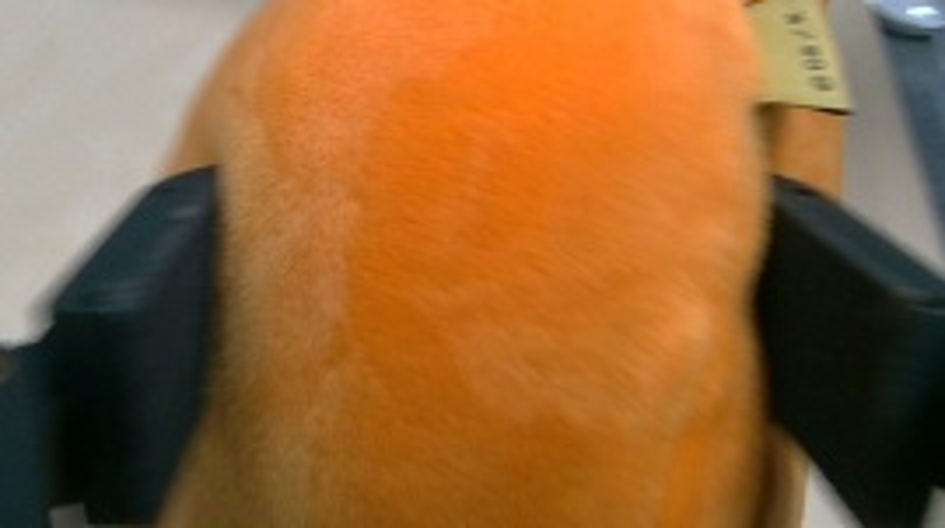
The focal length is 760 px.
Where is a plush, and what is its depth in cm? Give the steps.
Position in the image: (491, 138)
Opposite edges: (225, 218), (758, 262)
Span in pixels = sqrt((758 - 225)**2 + (262 - 218)**2) = 535 px
Real span ~ 5.9 cm
Depth = focal length * real span / span in pixels = 760 * 5.9 / 535 = 8.4 cm
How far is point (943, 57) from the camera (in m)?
1.380
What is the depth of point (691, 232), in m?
0.077
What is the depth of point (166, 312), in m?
0.070
